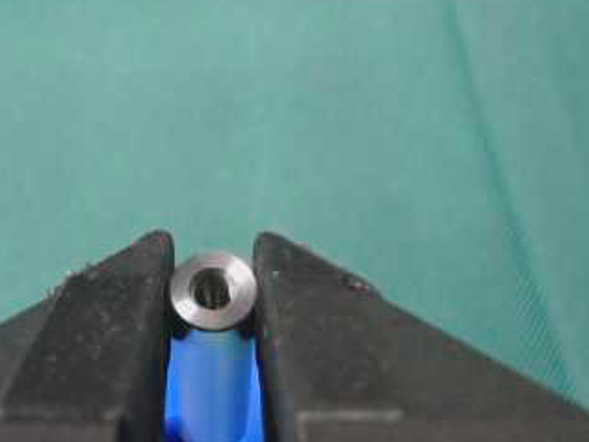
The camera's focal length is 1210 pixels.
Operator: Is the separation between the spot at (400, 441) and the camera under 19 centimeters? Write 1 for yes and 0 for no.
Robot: 1
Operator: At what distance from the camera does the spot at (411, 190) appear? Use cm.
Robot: Roughly 29.1 centimeters
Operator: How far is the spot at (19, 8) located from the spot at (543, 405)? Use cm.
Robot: Roughly 24.1 centimeters
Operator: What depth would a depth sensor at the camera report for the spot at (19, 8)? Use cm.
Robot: Roughly 31.1 centimeters
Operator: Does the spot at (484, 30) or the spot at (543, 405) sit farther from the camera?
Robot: The spot at (484, 30)
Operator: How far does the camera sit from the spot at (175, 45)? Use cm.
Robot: Roughly 30.8 centimeters
